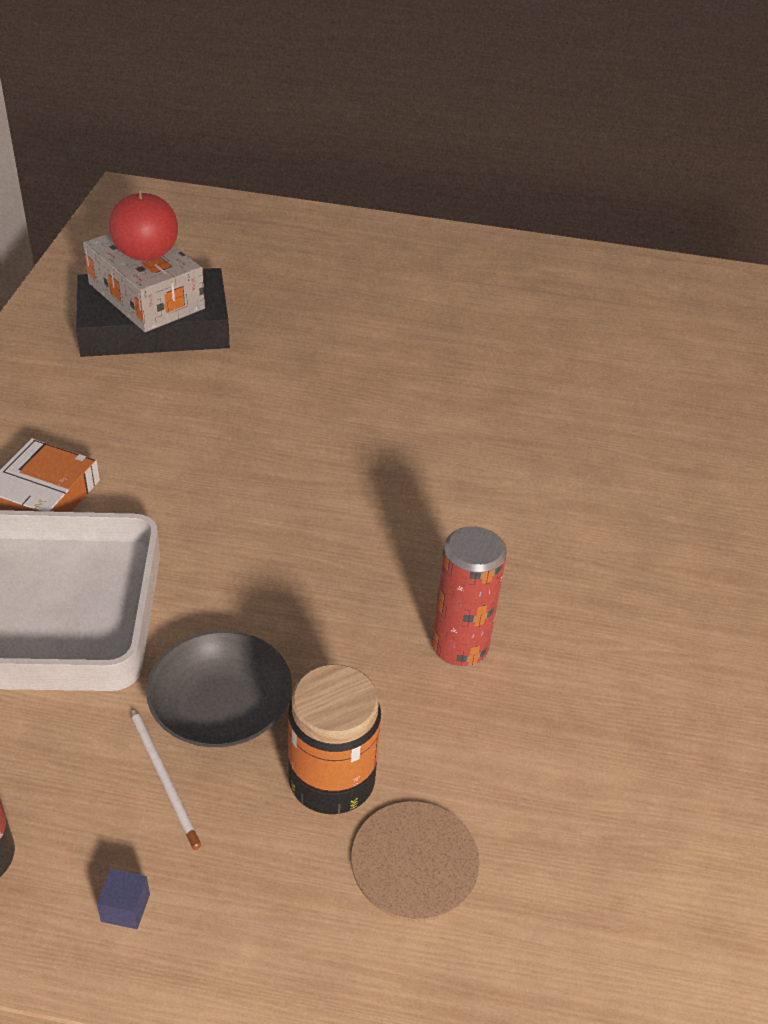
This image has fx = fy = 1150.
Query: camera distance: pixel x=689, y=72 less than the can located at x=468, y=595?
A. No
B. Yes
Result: A
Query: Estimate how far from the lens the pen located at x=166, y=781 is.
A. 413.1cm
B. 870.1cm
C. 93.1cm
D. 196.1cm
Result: C
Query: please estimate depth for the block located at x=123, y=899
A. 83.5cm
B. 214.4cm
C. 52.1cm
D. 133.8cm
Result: A
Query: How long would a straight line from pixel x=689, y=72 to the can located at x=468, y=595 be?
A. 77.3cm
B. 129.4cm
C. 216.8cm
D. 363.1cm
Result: D
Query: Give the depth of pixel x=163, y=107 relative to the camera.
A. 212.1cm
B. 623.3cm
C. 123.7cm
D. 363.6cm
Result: D
